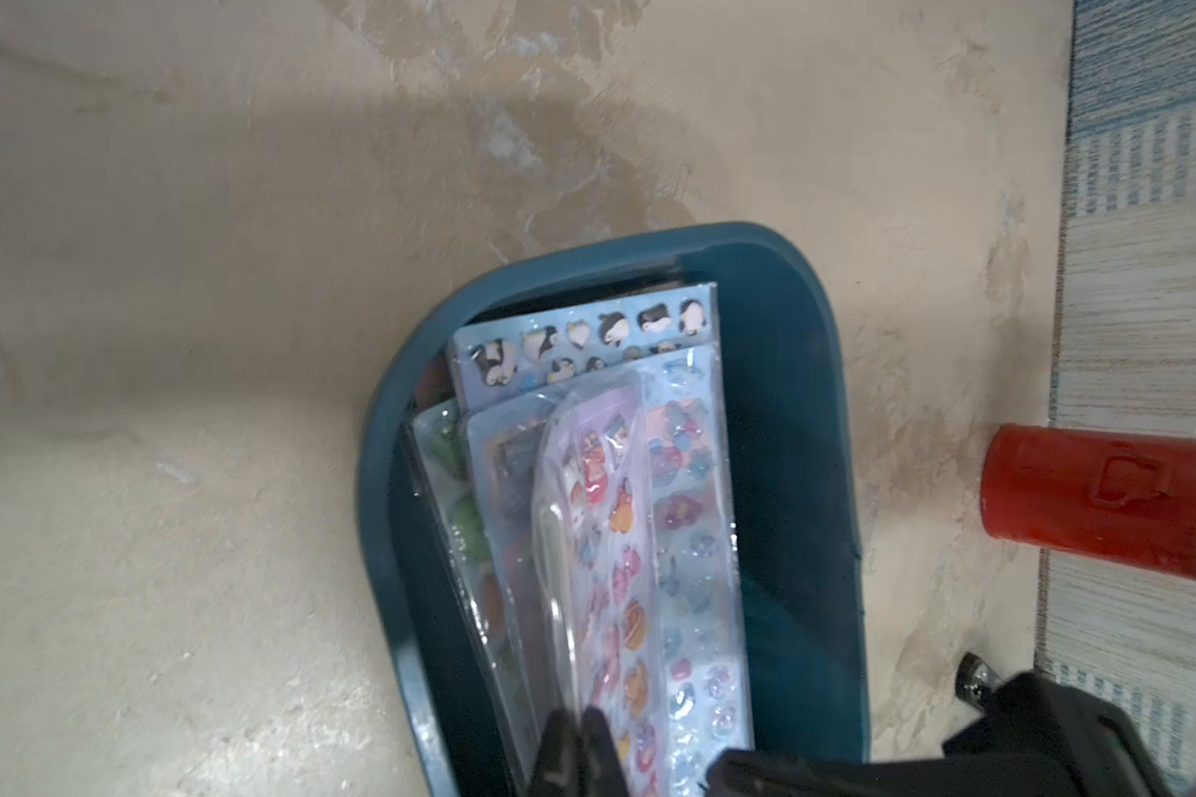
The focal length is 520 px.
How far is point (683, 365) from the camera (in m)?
0.18
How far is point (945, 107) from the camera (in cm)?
32.4
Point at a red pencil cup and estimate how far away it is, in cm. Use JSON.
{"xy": [1104, 495], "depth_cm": 35.8}
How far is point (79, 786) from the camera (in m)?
0.13
